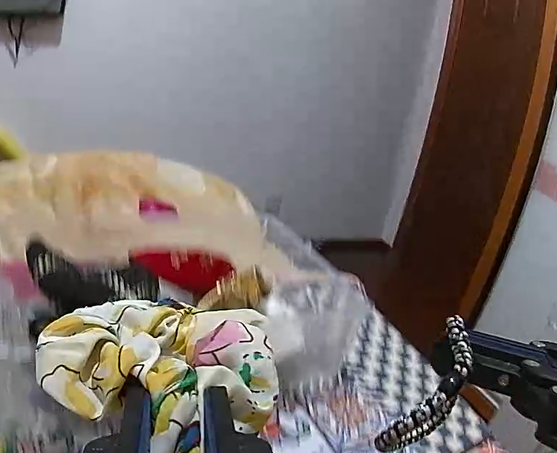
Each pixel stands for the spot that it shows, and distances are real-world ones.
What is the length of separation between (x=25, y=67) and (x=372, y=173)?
1.794m

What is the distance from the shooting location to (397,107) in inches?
92.07

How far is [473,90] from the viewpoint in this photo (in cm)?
211.8

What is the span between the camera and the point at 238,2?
5.431 ft

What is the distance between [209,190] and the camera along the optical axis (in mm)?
1004

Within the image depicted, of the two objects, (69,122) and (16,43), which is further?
(69,122)

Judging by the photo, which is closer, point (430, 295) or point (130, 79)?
point (130, 79)

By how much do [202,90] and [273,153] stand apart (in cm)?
46.6

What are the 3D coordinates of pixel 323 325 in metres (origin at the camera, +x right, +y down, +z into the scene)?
(0.031, 0.065, 0.294)

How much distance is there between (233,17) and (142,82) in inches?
18.15

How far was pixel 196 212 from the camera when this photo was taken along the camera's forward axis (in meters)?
0.925

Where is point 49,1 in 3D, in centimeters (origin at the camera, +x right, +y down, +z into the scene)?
(-70.2, -78.5, 121.2)

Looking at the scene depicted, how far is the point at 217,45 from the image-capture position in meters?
1.682

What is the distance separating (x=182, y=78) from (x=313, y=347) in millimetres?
1558

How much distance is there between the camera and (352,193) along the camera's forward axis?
2.416 m

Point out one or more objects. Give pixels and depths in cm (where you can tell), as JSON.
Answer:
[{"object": "wooden door", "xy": [485, 110], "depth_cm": 206.5}, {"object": "clear plastic bin", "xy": [5, 329]}, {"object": "beige blanket", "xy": [92, 212], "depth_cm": 78.8}, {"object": "yellow floral scrunchie", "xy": [158, 354], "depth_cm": 12.8}]

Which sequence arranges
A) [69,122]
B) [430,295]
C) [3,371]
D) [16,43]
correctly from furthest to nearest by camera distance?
[430,295], [69,122], [16,43], [3,371]

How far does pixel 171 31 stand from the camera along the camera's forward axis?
1.560 meters
